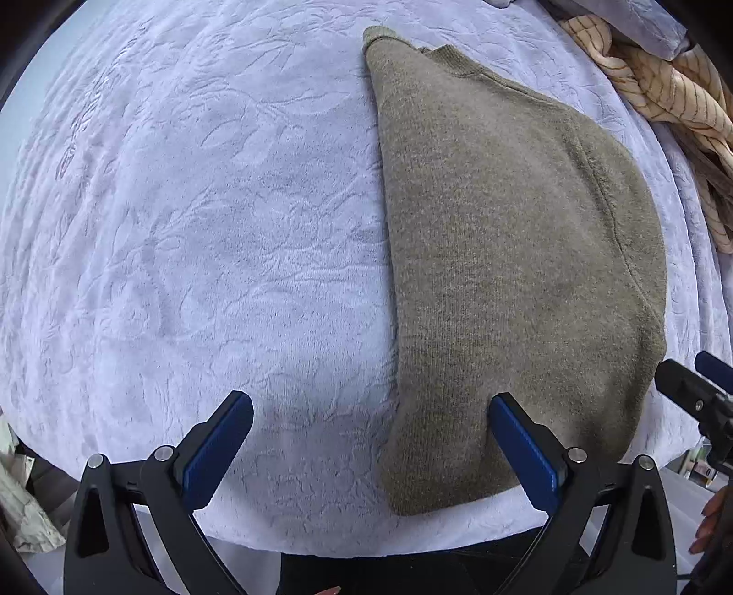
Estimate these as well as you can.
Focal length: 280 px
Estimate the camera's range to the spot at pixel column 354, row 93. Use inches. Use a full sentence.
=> The spot at pixel column 354, row 93 lies at roughly 7.0 in from the camera.
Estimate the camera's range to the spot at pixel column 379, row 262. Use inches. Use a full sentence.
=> The spot at pixel column 379, row 262 lies at roughly 7.5 in from the camera.
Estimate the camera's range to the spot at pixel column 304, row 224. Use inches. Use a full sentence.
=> The spot at pixel column 304, row 224 lies at roughly 7.3 in from the camera.
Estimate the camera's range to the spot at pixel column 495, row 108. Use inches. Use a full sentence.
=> The spot at pixel column 495, row 108 lies at roughly 7.0 in from the camera.
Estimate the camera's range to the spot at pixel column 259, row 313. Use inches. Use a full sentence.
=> The spot at pixel column 259, row 313 lies at roughly 7.3 in from the camera.
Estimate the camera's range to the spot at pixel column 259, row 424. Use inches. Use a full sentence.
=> The spot at pixel column 259, row 424 lies at roughly 7.1 in from the camera.
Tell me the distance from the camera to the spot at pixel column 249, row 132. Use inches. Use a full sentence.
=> The distance between the lens and the spot at pixel column 249, row 132 is 6.9 in.
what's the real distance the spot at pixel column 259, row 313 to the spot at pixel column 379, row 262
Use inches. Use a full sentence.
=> A string stretched from the spot at pixel column 259, row 313 to the spot at pixel column 379, row 262 would measure 3.6 in.
